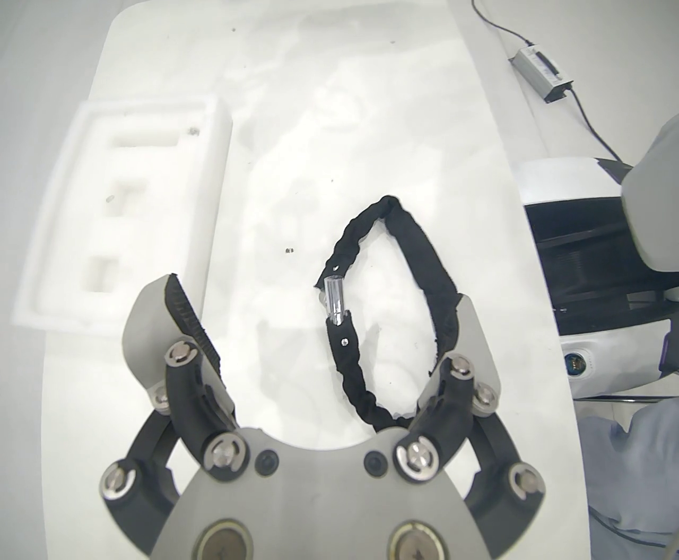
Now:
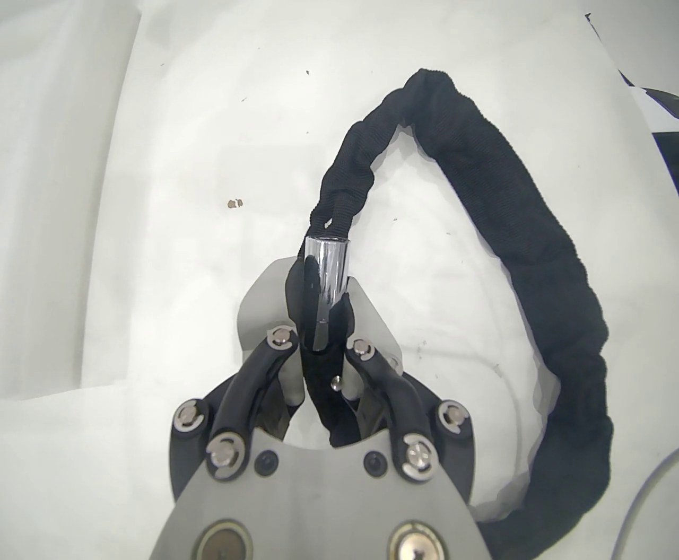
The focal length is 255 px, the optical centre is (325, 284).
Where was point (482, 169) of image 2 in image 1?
[415, 247]
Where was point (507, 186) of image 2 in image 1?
[425, 256]
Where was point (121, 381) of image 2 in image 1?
[222, 338]
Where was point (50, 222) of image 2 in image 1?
[197, 253]
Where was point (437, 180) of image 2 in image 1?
[394, 248]
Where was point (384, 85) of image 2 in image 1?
[372, 192]
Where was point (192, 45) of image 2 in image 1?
[267, 153]
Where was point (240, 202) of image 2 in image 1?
[292, 250]
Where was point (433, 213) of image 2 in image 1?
[391, 265]
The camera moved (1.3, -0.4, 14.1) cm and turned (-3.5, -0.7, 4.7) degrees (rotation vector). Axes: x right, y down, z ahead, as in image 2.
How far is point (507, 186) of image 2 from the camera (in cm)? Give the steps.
Same point in image 1: (425, 256)
Lens distortion: too large to triangulate
Depth ≈ 12.7 cm
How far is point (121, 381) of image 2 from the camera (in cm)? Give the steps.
Same point in image 1: (222, 338)
Lens distortion: too large to triangulate
Depth ≈ 14.1 cm
